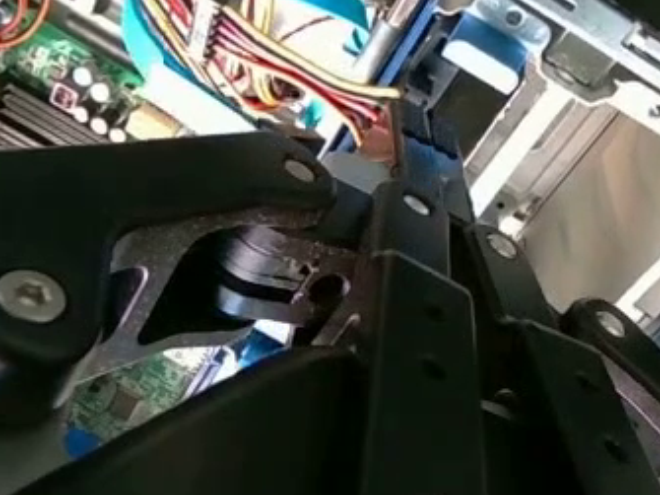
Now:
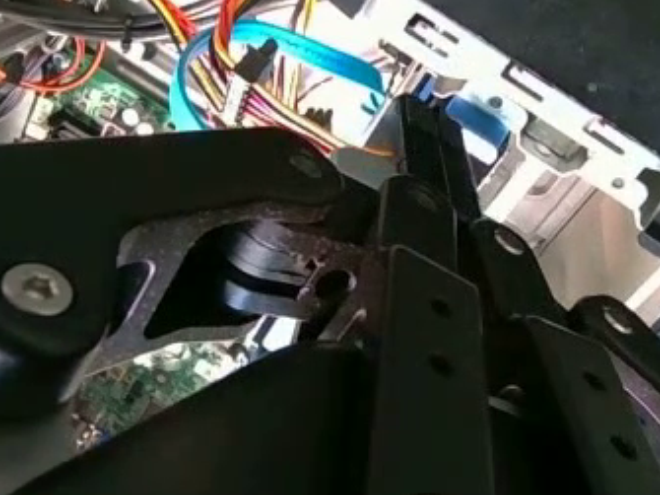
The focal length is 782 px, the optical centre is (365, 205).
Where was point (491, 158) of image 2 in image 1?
[508, 86]
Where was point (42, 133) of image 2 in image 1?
out of view
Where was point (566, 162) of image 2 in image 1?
[592, 92]
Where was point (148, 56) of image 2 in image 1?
[101, 8]
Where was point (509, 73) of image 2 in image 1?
out of view
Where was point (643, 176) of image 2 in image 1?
out of view
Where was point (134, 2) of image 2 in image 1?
out of view
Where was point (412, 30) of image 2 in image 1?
out of view
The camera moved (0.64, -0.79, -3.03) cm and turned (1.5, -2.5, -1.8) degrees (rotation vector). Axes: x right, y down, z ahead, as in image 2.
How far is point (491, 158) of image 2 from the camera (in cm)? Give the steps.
Match in image 1: (508, 86)
Lens distortion: small
With the camera's turn undone = (508, 86) rotated by (-1.5, 2.5, 1.8) degrees = (546, 111)
Shift in x = 546 − 491 = 55 px
Pixels from centre = 546 − 365 = 181 px
Depth = (focal length × move right − pixels from centre × move ahead) / shift = (782 × 0.64 − 181 × (-3.03)) / 55 = (500.48 − (-548.43)) / 55 = 1048.91 / 55 = 19.1 cm
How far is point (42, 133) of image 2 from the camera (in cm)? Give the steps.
Match in image 1: out of view, so can't triangulate
Depth by eye ≈ 36.7 cm
